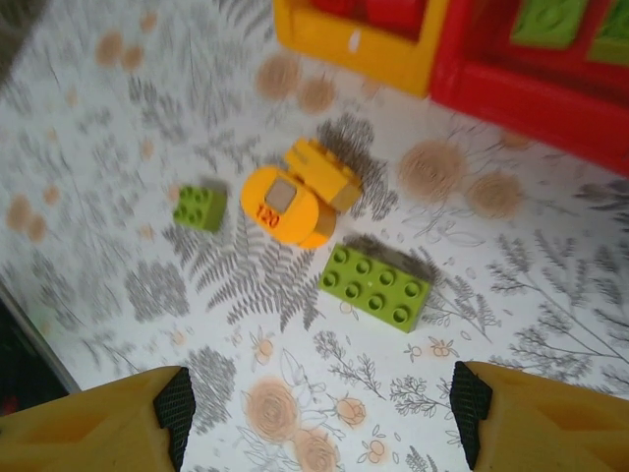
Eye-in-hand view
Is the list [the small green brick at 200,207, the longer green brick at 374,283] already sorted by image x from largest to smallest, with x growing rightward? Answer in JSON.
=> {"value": "no"}
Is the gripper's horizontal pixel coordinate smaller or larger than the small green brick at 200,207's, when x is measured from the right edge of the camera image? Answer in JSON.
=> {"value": "smaller"}
